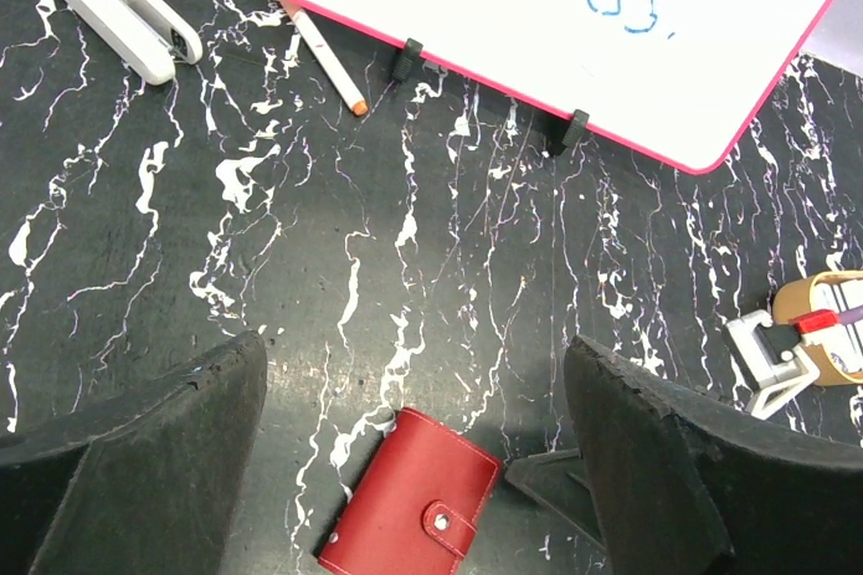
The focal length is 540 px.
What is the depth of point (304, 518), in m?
0.323
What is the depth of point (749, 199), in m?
0.548
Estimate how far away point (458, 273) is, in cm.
40.6
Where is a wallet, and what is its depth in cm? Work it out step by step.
Location: (404, 532)
Edge pixels: (360, 483), (470, 543)
Apparent span = √((470 − 360)² + (543 − 483)²) = 125 px
Physical span ≈ 7.9 cm
Depth = focal length × physical span ÷ apparent span = 540 × 7.9 ÷ 125 = 34.1 cm
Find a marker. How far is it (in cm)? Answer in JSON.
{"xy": [345, 87], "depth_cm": 40.7}
